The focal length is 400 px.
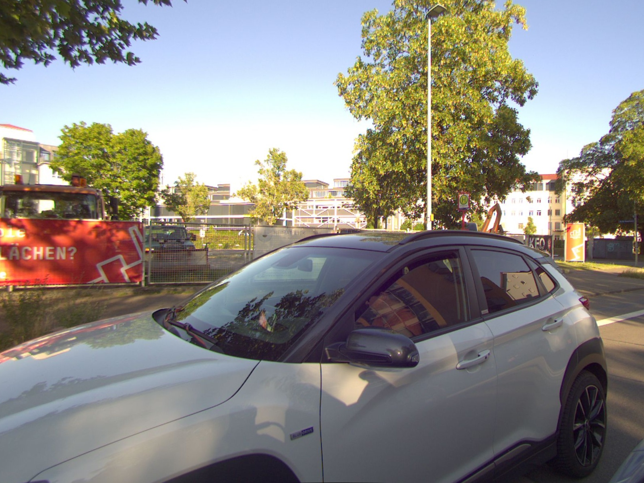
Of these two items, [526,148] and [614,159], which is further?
[614,159]

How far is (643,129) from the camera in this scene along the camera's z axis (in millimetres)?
19992

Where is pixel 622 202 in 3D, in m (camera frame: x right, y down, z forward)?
(25.58, -3.20, 32.93)

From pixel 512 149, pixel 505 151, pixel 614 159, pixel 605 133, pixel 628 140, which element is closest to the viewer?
pixel 512 149

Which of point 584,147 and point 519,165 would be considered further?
point 584,147

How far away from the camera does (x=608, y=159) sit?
35176 mm

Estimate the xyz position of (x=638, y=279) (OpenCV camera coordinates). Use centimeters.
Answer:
(1310, 153, 1604)

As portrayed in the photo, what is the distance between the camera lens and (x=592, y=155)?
37.7m

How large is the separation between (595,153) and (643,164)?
18964mm

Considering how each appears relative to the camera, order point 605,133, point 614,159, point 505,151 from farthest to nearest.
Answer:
1. point 605,133
2. point 614,159
3. point 505,151

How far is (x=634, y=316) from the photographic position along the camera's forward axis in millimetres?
8283

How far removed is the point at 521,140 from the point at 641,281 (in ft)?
23.9

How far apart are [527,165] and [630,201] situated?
76.1ft

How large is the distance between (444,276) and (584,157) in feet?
151

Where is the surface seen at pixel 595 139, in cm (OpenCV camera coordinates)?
(2667, -955, 3775)

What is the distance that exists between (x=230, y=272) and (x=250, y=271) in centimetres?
26

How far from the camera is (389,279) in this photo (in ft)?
12.1

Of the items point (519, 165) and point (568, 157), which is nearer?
point (519, 165)

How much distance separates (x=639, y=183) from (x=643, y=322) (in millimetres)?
18429

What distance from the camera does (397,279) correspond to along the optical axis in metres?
3.73

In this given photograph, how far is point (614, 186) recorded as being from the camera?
3748 cm

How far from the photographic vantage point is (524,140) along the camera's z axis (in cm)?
1501

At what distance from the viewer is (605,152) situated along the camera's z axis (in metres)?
35.6
